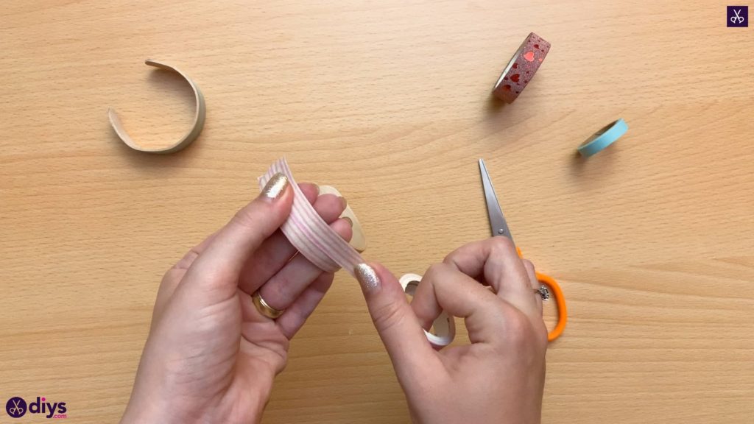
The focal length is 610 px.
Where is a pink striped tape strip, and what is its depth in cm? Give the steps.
Position in the image: (312, 230)
Endpoints: (269, 170), (351, 274)
Apparent span = √((351 - 269)² + (274 - 170)²) = 132 px
Physical span ≈ 7.8 cm
Distance = focal length · physical span / apparent span = 610 · 7.8 / 132 = 36.0 cm
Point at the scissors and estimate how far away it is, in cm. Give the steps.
Position in the image: (506, 232)
Endpoints: (478, 160), (565, 327)
Apparent span = √((565 - 478)² + (327 - 160)²) = 188 px
Physical span ≈ 13.2 cm
Distance = focal length · physical span / apparent span = 610 · 13.2 / 188 = 42.8 cm
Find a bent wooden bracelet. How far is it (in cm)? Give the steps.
Position in the image: (181, 141)
Endpoints: (121, 140), (203, 98)
Apparent span = √((203 - 121)² + (140 - 98)²) = 92 px
Physical span ≈ 6.5 cm
Distance = focal length · physical span / apparent span = 610 · 6.5 / 92 = 43.1 cm
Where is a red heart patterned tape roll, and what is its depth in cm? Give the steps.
Position in the image: (521, 68)
Endpoints: (500, 99), (541, 37)
Apparent span = √((541 - 500)² + (99 - 37)²) = 74 px
Physical span ≈ 5.1 cm
Distance = focal length · physical span / apparent span = 610 · 5.1 / 74 = 42.0 cm
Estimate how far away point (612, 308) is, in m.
0.434
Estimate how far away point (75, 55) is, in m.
0.447
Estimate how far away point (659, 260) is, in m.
0.437
